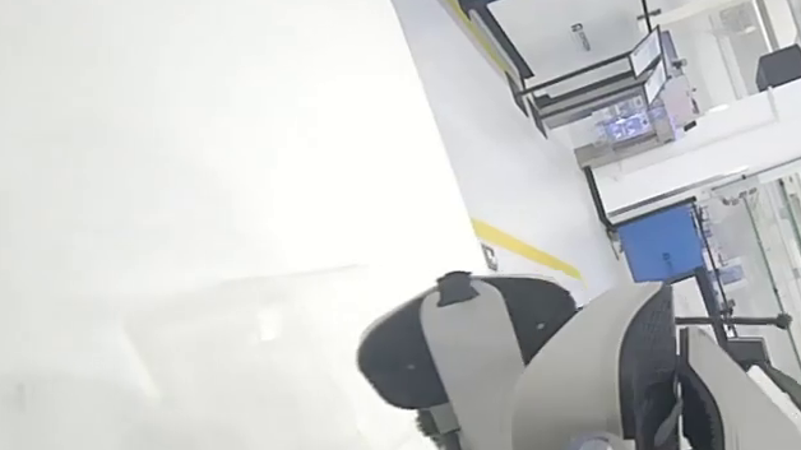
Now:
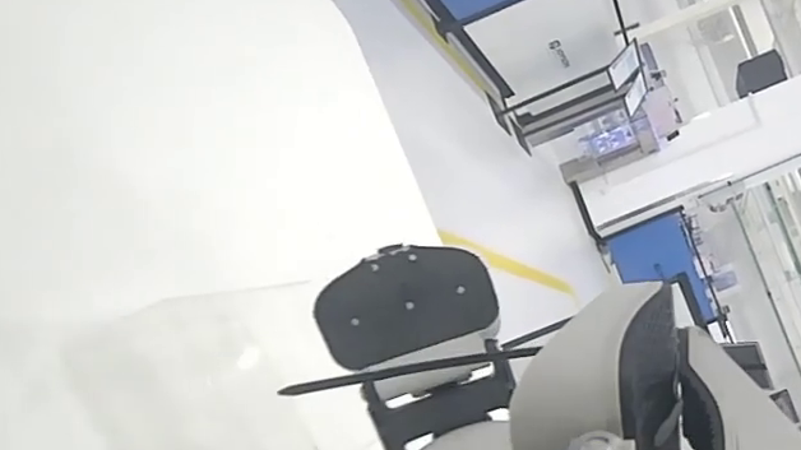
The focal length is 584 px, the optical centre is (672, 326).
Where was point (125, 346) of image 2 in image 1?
[184, 323]
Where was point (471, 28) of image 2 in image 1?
[494, 6]
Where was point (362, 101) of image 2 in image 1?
[399, 83]
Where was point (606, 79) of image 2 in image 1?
[626, 65]
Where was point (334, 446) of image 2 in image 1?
[378, 433]
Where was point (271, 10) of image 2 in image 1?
out of view
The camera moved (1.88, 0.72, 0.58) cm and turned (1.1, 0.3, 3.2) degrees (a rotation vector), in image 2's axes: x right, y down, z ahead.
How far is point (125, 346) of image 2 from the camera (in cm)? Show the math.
Same point in image 1: (184, 323)
Lens distortion: too large to triangulate
Depth ≈ 24.0 cm
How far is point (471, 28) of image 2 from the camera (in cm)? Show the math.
Same point in image 1: (494, 6)
Lens distortion: small
Without the rotation = (494, 6) rotated by (-1.1, -0.3, -3.2) degrees = (475, 30)
Disparity in x = 475 - 471 = 4 px, too small to triangulate
Depth ≈ 308.3 cm
